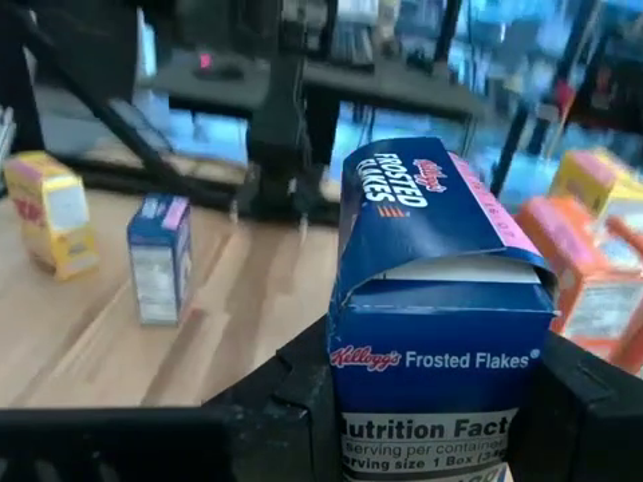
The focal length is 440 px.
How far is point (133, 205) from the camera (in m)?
0.650
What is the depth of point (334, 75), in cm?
99.7
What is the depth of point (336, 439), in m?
0.077
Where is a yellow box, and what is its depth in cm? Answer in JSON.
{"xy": [594, 178], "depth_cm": 31.7}
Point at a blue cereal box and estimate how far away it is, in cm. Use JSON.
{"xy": [160, 226], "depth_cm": 41.2}
